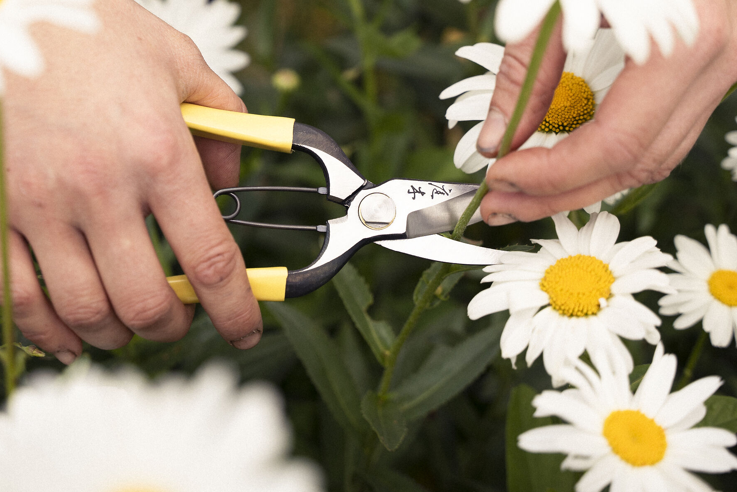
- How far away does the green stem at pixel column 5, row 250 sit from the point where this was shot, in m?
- Somewhere near 0.249 m.
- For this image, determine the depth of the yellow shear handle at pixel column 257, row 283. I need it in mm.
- It's 365 mm away.
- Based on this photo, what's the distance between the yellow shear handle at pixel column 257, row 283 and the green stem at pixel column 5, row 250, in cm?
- Around 13.5 cm.
